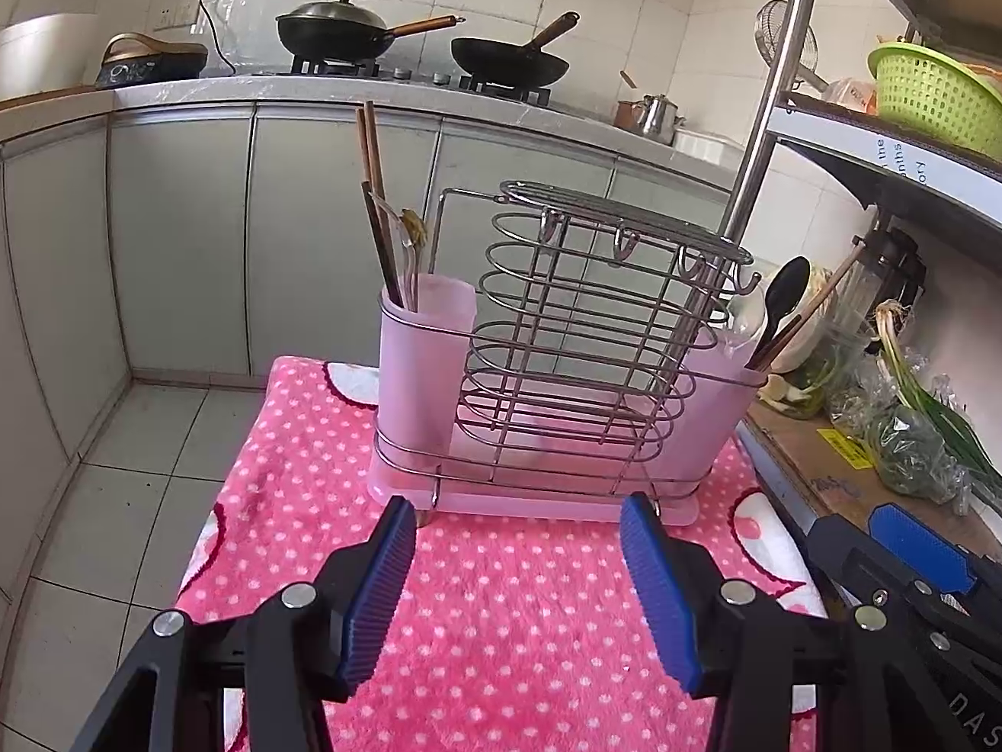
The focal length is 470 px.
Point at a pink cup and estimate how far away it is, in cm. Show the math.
Location: (421, 359)
Opposite edges: (379, 369), (463, 372)
Apparent span = sqrt((463 - 379)^2 + (372 - 369)^2) = 84 px
Physical span: about 5.3 cm
Distance from the camera = focal length * physical span / apparent span = 470 * 5.3 / 84 = 29.7 cm
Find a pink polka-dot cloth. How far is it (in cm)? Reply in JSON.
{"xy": [519, 693], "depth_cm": 24.4}
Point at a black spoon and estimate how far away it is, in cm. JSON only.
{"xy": [785, 290], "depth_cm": 30.9}
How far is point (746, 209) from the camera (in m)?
0.59
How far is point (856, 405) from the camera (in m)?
0.54
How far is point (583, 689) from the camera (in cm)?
25.4
